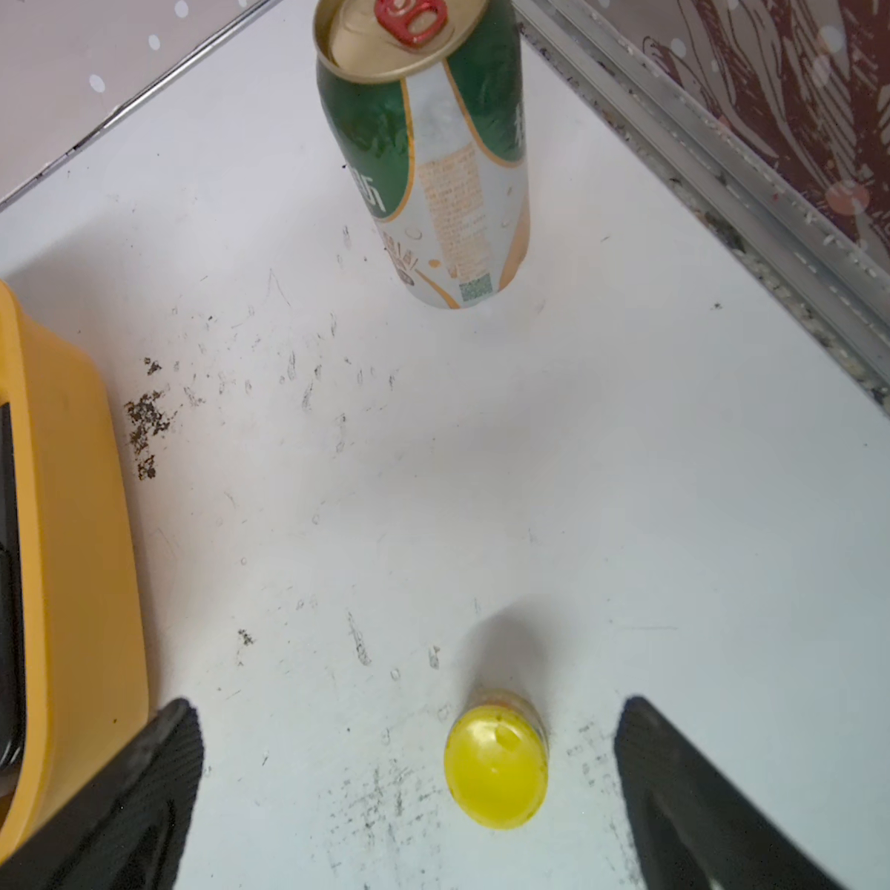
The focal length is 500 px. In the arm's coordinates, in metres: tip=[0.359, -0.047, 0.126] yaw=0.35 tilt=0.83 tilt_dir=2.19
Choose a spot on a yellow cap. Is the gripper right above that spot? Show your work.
Yellow cap: pixel (494, 759)
Spot straight below the gripper: (491, 673)
Offset right in the picture ≈ 0.005 m
Offset up in the picture ≈ -0.022 m
Picture right, in the arm's axes = (cos(yaw), sin(yaw)) = (cos(0.35), sin(0.35)) = (0.939, 0.343)
Picture up, in the arm's axes = (-sin(yaw), cos(yaw)) = (-0.343, 0.939)
Move = offset right × picture right + offset up × picture up = 0.005 × (0.939, 0.343) + (-0.022) × (-0.343, 0.939) = (0.012, -0.019) m
Target = tip + move = (0.359, -0.047) + (0.012, -0.019) = (0.371, -0.066) m
Length of the move = √(0.012² + (-0.019)²) = 0.022 m
Lined up (within 0.02 m)? 0.022 ≥ 0.02, so no
